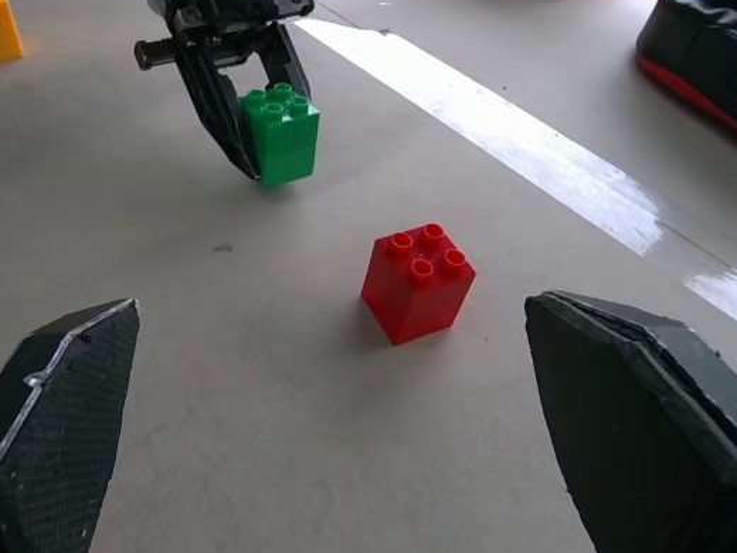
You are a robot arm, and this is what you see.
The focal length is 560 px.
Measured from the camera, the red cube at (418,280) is 21.2 cm away.
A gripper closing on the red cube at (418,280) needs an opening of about 4.7 cm.
